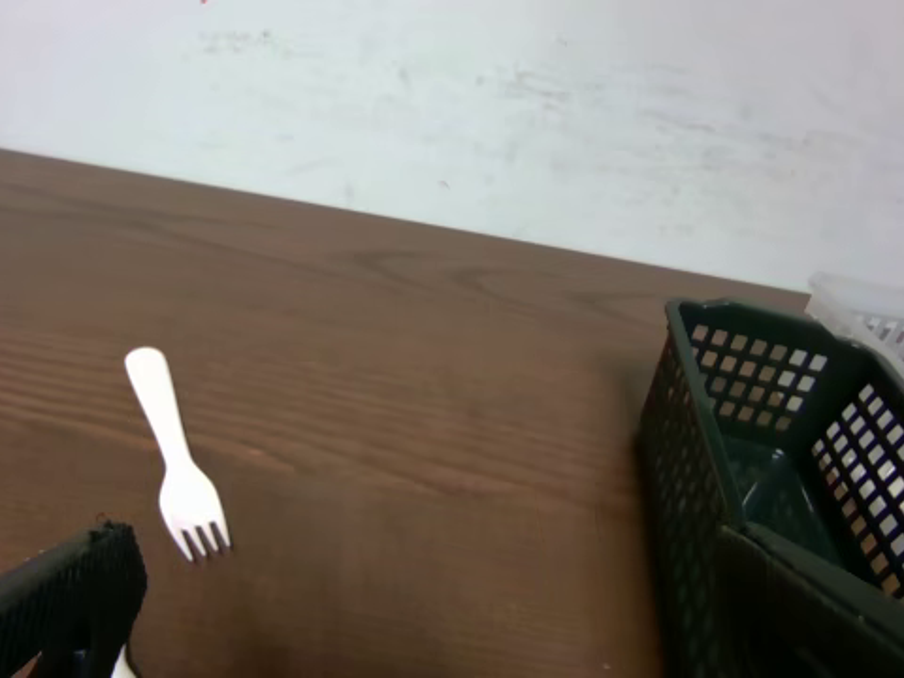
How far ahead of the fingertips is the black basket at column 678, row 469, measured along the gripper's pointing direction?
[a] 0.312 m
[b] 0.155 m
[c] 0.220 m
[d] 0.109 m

b

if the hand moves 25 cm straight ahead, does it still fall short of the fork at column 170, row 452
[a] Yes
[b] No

b

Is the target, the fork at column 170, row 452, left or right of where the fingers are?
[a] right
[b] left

b

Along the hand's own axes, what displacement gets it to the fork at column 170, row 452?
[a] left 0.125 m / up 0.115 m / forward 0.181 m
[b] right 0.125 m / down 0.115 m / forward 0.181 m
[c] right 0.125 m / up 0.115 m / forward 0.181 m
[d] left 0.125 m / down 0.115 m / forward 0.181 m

d

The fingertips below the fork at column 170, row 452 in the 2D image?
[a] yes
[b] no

a

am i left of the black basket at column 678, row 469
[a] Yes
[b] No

a

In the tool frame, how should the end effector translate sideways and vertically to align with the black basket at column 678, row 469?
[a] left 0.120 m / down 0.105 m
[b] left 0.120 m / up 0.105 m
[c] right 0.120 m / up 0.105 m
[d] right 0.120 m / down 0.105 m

d

